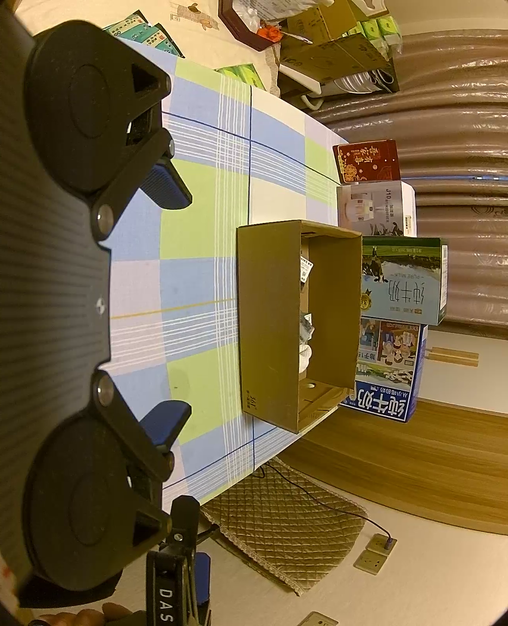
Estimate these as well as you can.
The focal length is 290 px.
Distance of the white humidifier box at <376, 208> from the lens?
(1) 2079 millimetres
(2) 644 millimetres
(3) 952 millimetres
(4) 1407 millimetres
2
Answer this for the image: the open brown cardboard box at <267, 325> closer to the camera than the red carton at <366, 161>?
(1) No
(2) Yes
2
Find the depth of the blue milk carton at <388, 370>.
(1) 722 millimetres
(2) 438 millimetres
1
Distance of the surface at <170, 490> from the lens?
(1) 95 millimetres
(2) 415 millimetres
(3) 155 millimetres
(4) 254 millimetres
2
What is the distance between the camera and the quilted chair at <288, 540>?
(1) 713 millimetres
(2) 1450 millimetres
1
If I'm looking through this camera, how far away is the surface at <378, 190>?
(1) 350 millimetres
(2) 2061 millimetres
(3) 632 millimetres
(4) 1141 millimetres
3
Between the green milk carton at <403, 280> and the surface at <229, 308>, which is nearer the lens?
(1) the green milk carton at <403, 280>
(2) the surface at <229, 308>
2
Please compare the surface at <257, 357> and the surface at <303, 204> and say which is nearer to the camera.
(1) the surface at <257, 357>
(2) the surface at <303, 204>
1
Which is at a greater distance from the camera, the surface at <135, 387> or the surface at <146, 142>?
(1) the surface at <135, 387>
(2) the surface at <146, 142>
1
